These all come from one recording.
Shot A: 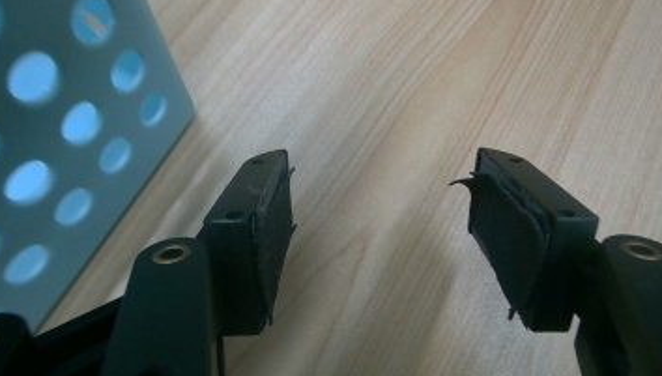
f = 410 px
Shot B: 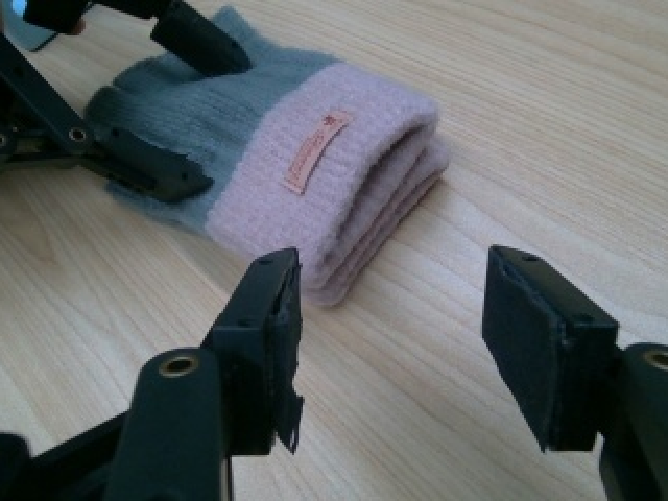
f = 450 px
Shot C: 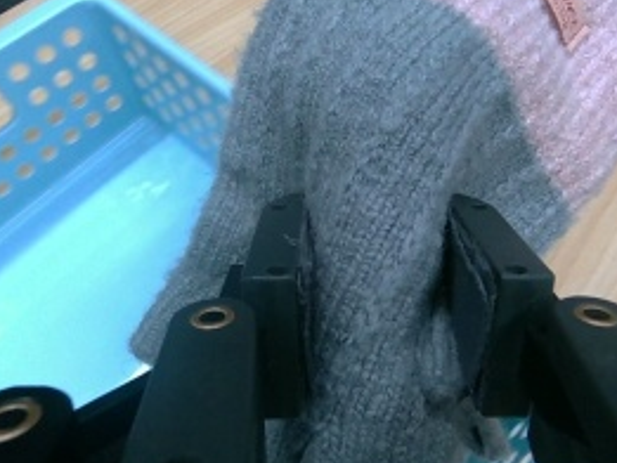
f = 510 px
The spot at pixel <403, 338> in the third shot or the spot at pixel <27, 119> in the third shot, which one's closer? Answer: That's the spot at pixel <403, 338> in the third shot.
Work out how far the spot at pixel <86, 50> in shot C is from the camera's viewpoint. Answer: 11.0 inches, roughly.
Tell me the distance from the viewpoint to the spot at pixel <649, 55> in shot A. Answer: About 5.6 inches from the camera.
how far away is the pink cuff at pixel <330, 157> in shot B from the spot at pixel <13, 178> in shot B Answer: It's about 7.0 inches.
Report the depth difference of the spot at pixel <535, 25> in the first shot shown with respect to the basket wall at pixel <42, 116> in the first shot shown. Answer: by 2.8 inches
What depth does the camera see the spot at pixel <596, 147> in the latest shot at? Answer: Estimated at 5.0 inches.
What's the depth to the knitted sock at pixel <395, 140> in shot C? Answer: Around 3.9 inches.
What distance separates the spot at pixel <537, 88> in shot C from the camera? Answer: Somewhere near 4.7 inches.
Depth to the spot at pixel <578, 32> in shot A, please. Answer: Estimated at 5.8 inches.
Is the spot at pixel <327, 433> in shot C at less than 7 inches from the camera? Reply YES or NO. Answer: YES
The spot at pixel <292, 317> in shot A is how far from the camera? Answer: I'd say 4.2 inches.
